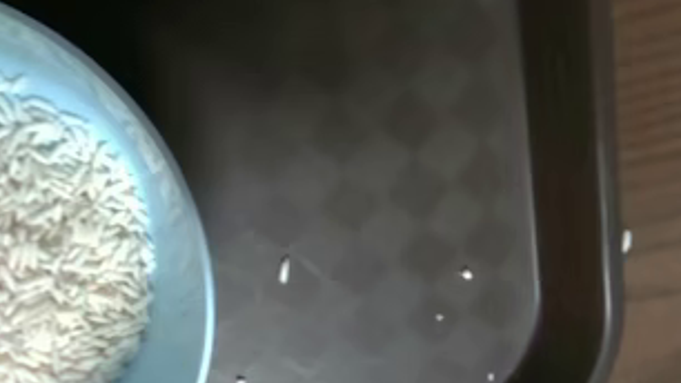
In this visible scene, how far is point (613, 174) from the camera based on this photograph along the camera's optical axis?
0.599ft

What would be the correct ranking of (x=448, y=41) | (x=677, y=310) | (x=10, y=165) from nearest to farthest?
(x=10, y=165) < (x=448, y=41) < (x=677, y=310)

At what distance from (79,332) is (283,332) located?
52 millimetres

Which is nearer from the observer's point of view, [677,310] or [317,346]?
[317,346]

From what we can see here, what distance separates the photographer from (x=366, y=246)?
18.6 cm

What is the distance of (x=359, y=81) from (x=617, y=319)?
8.7cm

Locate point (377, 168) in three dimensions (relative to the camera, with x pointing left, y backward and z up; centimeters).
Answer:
(-0.8, -18.2, 0.5)

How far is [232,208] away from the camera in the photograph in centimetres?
17.6

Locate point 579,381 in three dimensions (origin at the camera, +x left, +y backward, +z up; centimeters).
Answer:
(-6.0, -19.3, -4.9)

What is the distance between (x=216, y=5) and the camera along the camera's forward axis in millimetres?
167

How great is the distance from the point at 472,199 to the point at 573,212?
0.94 inches

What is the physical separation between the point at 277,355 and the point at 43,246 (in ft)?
0.216

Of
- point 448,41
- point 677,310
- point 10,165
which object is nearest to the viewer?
point 10,165

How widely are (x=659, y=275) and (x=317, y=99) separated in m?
0.106

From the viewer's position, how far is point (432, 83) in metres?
0.181

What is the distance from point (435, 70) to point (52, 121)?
0.298ft

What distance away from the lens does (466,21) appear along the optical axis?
180mm

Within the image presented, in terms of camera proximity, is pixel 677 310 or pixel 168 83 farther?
pixel 677 310

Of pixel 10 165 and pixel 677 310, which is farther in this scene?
pixel 677 310

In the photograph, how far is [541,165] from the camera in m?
0.189

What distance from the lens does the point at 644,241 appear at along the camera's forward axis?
205 millimetres

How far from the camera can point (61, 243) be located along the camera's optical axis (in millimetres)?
161

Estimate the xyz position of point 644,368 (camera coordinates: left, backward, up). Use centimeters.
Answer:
(-8.3, -21.3, -5.0)
